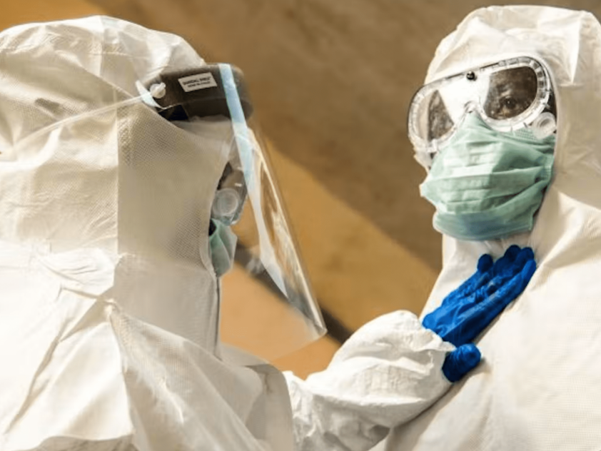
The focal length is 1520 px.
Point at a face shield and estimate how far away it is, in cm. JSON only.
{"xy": [243, 215], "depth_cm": 133.3}
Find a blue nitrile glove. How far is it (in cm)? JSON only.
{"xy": [478, 305], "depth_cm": 145.9}
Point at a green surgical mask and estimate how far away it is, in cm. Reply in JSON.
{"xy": [488, 181], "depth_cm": 144.3}
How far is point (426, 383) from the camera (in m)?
1.429
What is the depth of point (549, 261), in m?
1.423
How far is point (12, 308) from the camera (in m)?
1.171
